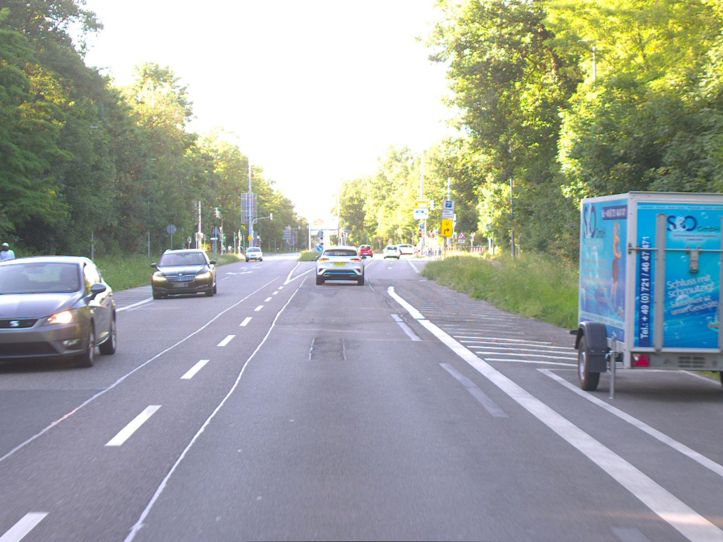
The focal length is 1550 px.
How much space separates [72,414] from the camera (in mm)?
13958

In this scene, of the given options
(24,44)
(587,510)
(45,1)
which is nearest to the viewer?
(587,510)

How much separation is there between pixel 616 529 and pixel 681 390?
884cm

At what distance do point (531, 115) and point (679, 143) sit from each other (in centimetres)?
2944

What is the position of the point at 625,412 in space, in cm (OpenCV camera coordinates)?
(248, 132, 1458)

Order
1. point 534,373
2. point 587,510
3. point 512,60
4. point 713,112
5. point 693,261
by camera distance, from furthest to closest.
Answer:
point 512,60
point 713,112
point 534,373
point 693,261
point 587,510

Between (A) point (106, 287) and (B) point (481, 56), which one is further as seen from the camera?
(B) point (481, 56)

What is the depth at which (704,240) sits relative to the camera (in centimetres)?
1548

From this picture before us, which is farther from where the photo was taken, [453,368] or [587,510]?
[453,368]

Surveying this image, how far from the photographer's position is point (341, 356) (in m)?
21.5

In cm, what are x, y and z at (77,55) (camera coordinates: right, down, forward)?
(-1451, -1094, 7912)

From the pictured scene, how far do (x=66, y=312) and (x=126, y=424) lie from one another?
692 cm

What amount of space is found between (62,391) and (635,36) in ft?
127

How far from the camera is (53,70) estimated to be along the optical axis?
7795cm

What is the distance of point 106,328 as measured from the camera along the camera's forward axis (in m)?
19.9

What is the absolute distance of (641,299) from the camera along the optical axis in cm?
1542

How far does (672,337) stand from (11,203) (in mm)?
53587

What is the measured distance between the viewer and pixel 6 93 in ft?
223

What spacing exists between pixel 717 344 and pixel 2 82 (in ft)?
183

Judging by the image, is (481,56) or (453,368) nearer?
(453,368)

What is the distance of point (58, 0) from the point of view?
79.2m

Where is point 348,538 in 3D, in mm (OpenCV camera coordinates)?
(-67, 1379, 8029)

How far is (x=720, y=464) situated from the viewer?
11080 millimetres
